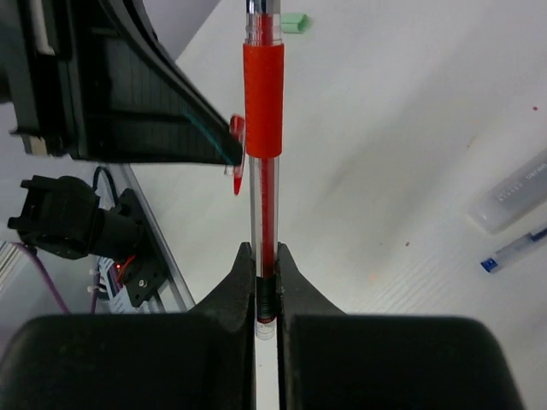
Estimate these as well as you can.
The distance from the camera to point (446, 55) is 12 inches.
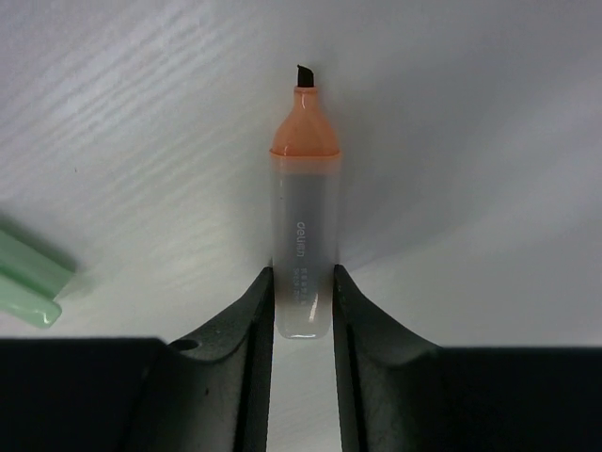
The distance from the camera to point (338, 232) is 6 inches.
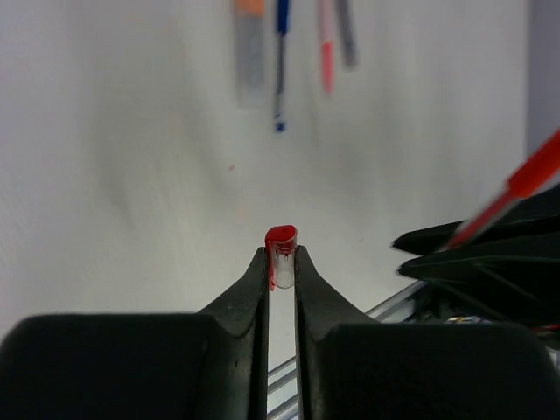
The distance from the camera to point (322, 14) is 13 inches.
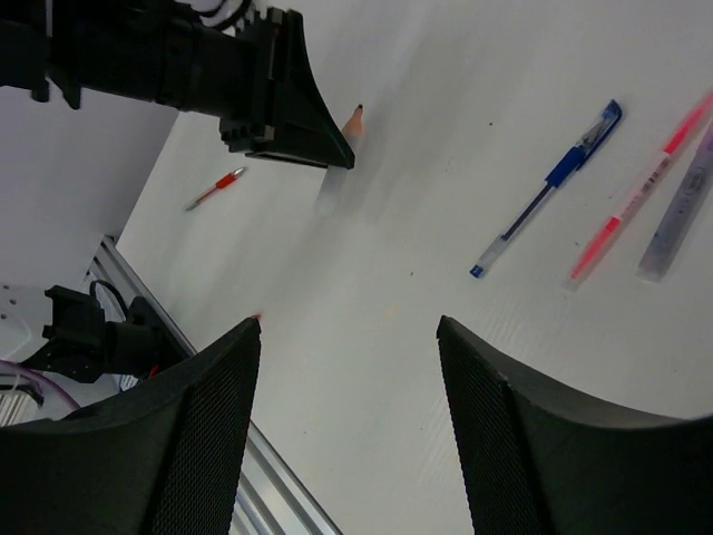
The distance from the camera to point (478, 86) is 14 inches.
